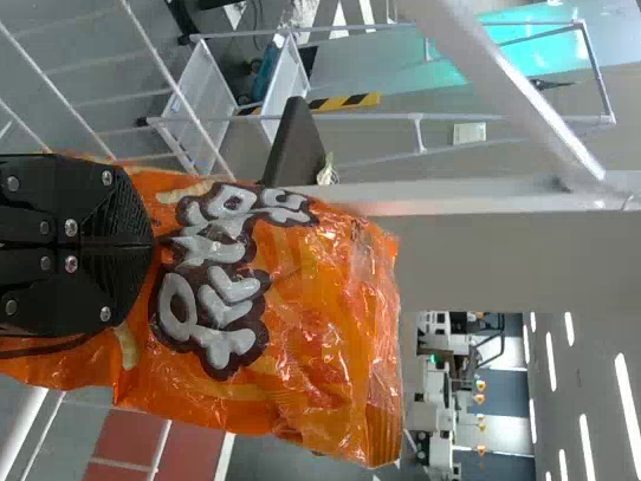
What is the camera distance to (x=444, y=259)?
1.928 metres

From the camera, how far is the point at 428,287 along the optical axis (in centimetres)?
210.0

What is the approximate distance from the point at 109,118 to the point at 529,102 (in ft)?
5.592

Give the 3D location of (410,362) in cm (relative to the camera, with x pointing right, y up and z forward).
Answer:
(126.4, -171.4, 655.7)

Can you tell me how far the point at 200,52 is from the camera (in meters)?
2.030

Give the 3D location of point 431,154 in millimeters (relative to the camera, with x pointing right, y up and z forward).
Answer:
(413, 324, 1759)

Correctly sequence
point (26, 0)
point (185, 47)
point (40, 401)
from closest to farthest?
point (40, 401) → point (26, 0) → point (185, 47)

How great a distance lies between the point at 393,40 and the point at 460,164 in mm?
947

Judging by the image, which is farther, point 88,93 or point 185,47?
point 185,47

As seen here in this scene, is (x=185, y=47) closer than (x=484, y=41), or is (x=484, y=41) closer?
(x=484, y=41)

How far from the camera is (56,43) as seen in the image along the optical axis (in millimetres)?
1426

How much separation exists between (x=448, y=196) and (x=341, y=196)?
6.5 cm

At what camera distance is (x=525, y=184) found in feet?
0.838

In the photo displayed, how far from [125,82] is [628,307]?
2.229 m

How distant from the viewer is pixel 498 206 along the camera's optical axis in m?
0.262

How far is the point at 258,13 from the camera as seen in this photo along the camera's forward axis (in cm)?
276.3

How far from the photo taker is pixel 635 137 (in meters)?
1.568

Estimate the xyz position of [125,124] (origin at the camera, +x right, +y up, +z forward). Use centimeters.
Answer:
(-72.5, 43.3, 171.3)

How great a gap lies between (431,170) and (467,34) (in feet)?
5.276

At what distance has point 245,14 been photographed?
8.554 feet

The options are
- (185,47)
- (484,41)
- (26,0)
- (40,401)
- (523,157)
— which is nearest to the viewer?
(484,41)

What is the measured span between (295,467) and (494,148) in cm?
253.2

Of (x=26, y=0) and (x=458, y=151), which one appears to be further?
(x=458, y=151)
